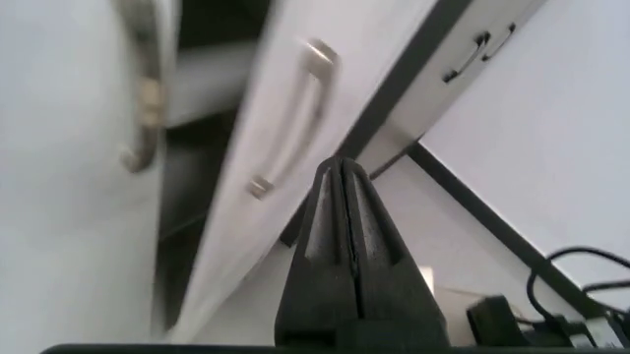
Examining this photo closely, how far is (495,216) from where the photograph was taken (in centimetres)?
116.8
